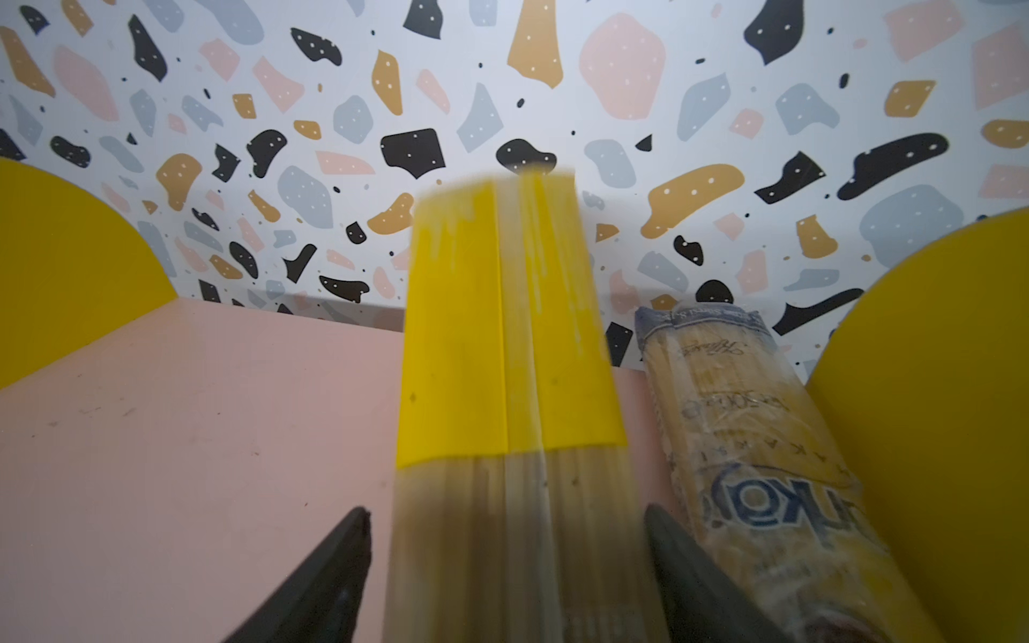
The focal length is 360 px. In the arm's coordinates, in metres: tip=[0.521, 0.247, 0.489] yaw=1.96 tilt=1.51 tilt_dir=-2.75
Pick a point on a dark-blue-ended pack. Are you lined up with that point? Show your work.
Dark-blue-ended pack: at (740, 424)
Spot straight below the gripper: (502, 523)
Offset right in the picture ≈ 0.098 m
Offset up in the picture ≈ 0.052 m
Picture right, in the arm's axes = (cos(yaw), sin(yaw)) = (cos(1.96), sin(1.96)) = (-0.379, 0.925)
Picture up, in the arm's axes = (-sin(yaw), cos(yaw)) = (-0.925, -0.379)
Move = offset right · picture right + offset up · picture up = 0.098 · (-0.379, 0.925) + 0.052 · (-0.925, -0.379) = (-0.085, 0.071) m
Target = tip + move = (0.521, 0.247) + (-0.085, 0.071) = (0.436, 0.318) m
Length of the move = √((-0.085)² + 0.071²) = 0.111 m
Lined up (within 0.02 m)? 0.111 ≥ 0.02, so no
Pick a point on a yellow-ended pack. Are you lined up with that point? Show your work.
Yellow-ended pack: at (501, 344)
Spot straight below the gripper: (502, 523)
Offset right in the picture ≈ 0.000 m
Offset up in the picture ≈ 0.043 m
Picture right, in the arm's axes = (cos(yaw), sin(yaw)) = (cos(1.96), sin(1.96)) = (-0.379, 0.925)
Picture up, in the arm's axes = (-sin(yaw), cos(yaw)) = (-0.925, -0.379)
Move = offset right · picture right + offset up · picture up = 0.000 · (-0.379, 0.925) + 0.043 · (-0.925, -0.379) = (-0.040, -0.016) m
Target = tip + move = (0.521, 0.247) + (-0.040, -0.016) = (0.481, 0.231) m
Length of the move = √((-0.040)² + (-0.016)²) = 0.043 m
Lined up (within 0.02 m)? 0.043 ≥ 0.02, so no
